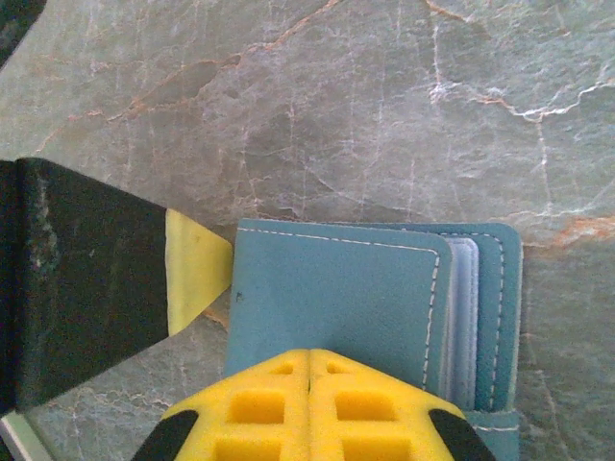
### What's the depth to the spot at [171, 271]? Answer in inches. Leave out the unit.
4.2

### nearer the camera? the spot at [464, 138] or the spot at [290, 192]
spot at [464, 138]

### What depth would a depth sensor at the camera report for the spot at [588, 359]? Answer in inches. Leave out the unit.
3.2

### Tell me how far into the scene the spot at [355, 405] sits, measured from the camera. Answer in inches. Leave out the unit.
2.8

